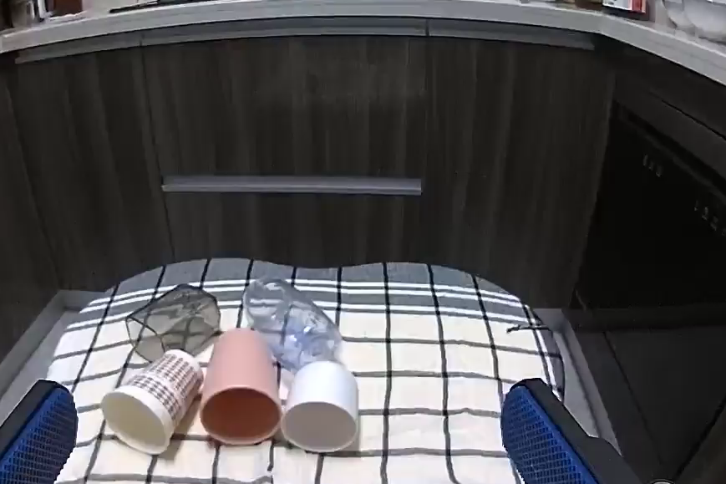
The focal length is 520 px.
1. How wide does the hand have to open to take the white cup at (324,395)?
2.4 inches
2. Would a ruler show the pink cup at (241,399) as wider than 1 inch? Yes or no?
yes
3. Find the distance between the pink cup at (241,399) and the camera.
18.2 inches
